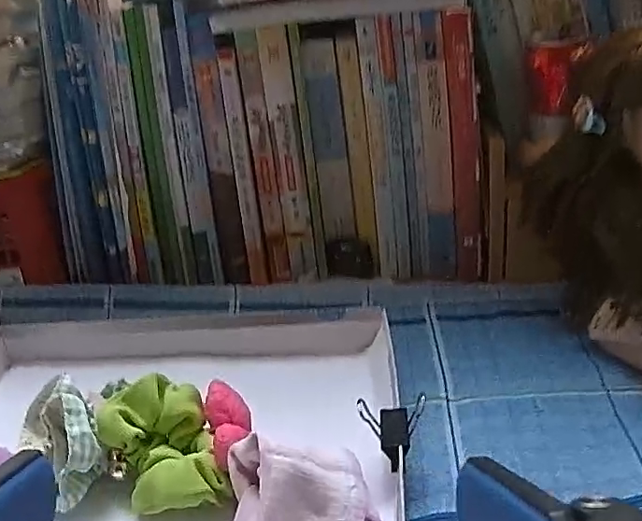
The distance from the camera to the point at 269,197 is 24 in.
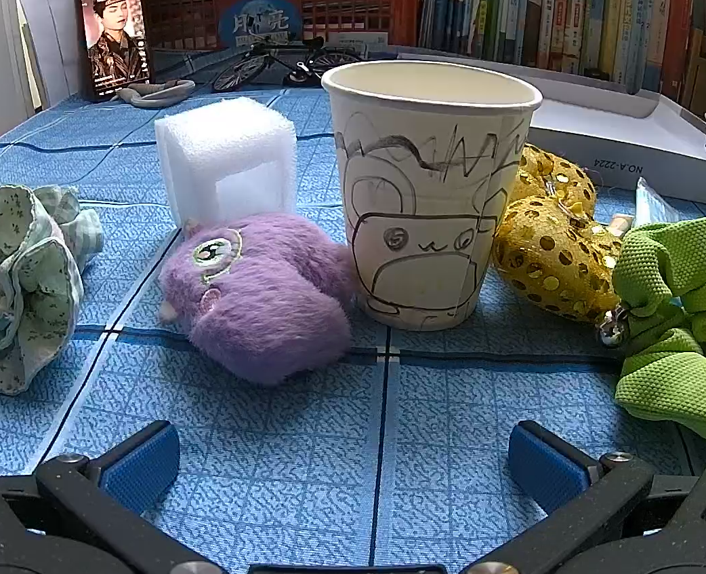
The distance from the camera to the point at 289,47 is 21 in.
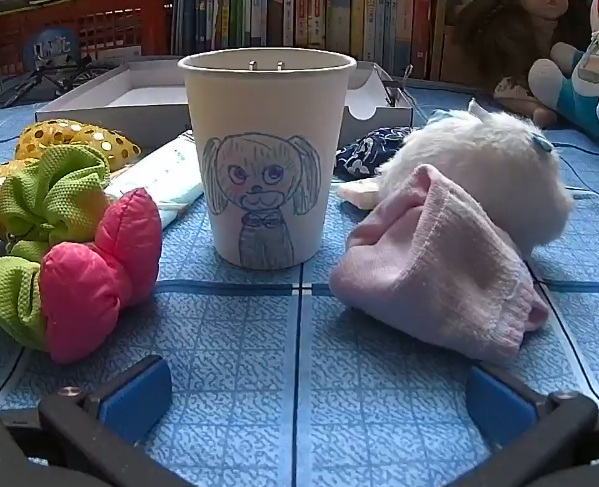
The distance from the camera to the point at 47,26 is 22 in.
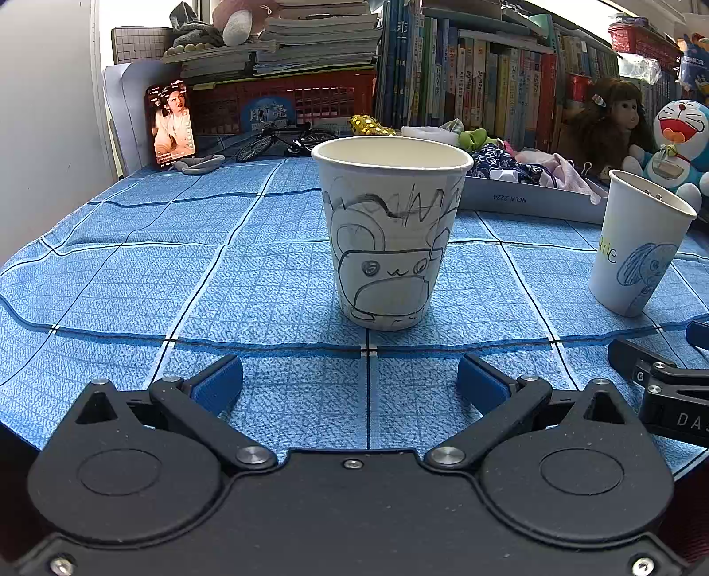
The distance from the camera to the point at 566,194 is 11 in.
